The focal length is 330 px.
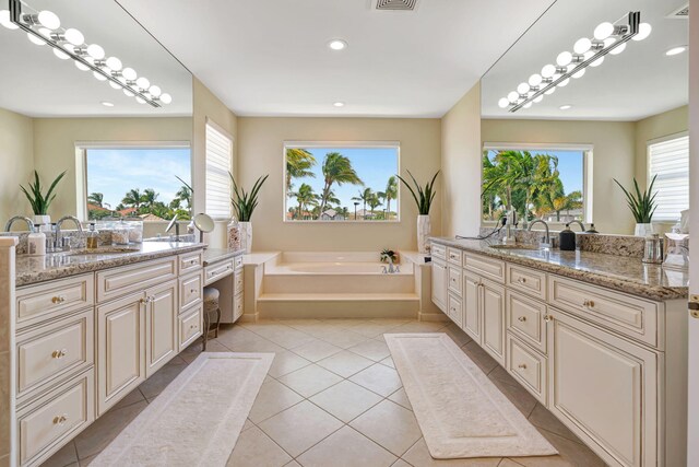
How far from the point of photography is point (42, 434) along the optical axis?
1.18m

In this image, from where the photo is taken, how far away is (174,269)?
6.82 feet

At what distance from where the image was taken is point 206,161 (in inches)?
137

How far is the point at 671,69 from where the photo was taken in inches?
59.0

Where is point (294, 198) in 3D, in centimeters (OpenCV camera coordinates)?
(-79, -50, 469)

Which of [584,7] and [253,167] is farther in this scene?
[253,167]

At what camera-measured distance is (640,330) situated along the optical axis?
1.08m

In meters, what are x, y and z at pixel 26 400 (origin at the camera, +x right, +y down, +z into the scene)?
(-1.10, 0.57, 1.12)

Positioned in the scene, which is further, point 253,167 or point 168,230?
point 253,167

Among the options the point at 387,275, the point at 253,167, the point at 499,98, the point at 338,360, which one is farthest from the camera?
the point at 253,167

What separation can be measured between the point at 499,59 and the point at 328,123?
7.54ft

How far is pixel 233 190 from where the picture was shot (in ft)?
14.2

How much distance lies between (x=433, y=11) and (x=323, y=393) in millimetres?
2600

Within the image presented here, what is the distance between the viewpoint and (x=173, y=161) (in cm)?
278

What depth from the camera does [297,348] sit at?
2.69 meters

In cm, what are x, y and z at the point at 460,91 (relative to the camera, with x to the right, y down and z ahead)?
(123, -157, 364)

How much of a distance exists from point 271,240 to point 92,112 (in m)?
2.69

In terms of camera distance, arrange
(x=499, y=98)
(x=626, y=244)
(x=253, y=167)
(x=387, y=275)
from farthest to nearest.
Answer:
(x=253, y=167)
(x=387, y=275)
(x=499, y=98)
(x=626, y=244)

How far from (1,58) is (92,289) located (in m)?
1.20

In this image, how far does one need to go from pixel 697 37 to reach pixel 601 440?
133 cm

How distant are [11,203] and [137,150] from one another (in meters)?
0.88

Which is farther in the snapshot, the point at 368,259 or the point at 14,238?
the point at 368,259

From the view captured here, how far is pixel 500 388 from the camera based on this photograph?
2.07 meters
